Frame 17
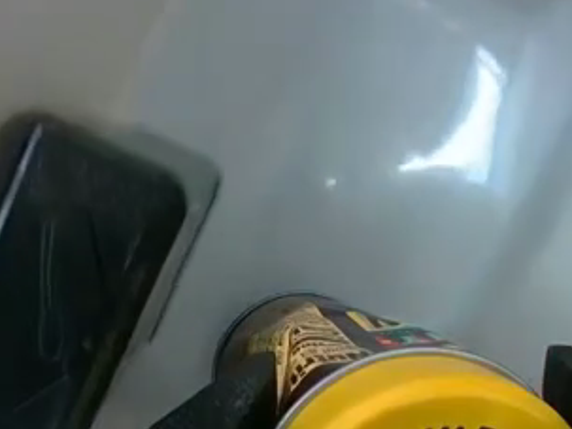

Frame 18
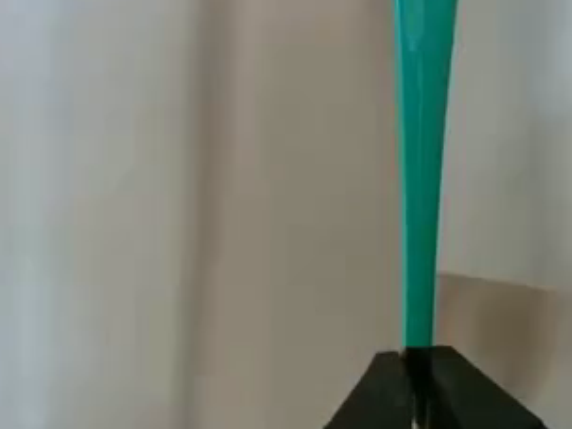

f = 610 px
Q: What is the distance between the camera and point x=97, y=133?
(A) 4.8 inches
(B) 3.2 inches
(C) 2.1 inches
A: (A)
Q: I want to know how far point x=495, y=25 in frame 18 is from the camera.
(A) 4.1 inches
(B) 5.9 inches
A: (A)
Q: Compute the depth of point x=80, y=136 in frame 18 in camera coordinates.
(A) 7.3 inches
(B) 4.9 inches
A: (B)
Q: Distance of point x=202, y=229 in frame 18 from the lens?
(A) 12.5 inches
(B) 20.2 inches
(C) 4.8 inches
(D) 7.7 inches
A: (C)
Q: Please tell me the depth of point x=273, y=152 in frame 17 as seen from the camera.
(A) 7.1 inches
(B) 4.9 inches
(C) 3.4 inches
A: (A)
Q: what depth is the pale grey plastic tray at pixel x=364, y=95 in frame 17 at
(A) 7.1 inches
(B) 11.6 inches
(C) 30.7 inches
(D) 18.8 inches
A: (A)
